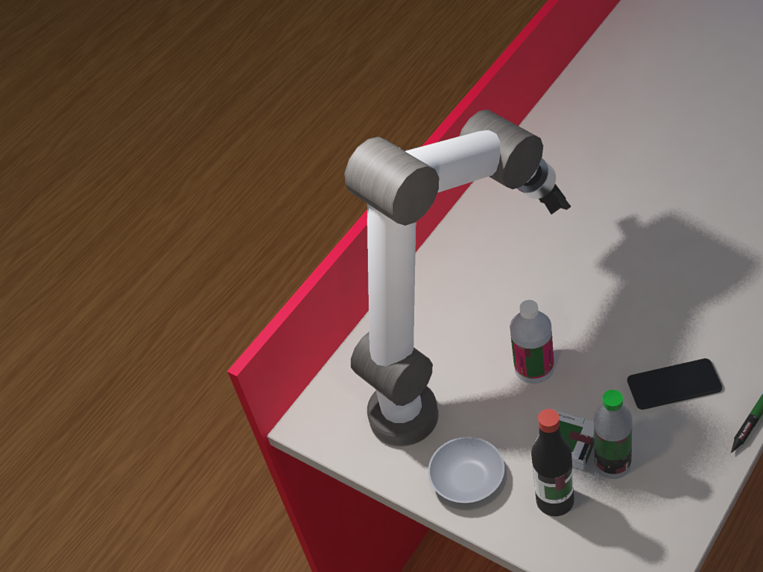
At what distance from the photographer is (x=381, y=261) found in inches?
66.57

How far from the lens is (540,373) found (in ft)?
6.465

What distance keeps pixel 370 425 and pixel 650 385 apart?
47.4 centimetres

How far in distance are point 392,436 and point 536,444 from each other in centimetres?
29.5

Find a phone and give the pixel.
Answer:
(674, 383)

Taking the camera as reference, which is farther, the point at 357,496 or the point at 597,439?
the point at 357,496

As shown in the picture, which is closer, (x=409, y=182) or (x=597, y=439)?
(x=409, y=182)

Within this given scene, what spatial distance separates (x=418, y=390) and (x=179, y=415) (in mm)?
1417

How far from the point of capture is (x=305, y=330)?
1991 millimetres

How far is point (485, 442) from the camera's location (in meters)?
1.894

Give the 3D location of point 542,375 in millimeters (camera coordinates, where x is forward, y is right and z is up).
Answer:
(1977, 273, -153)

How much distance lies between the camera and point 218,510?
2.928m

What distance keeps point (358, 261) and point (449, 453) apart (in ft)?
1.261

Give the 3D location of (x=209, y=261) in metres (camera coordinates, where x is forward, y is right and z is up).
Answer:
(3.507, -0.521, 0.075)

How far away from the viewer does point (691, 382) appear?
1935mm

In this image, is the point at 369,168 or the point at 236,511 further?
the point at 236,511

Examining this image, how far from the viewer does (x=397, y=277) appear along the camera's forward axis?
170.7cm

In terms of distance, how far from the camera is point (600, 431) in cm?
176.2
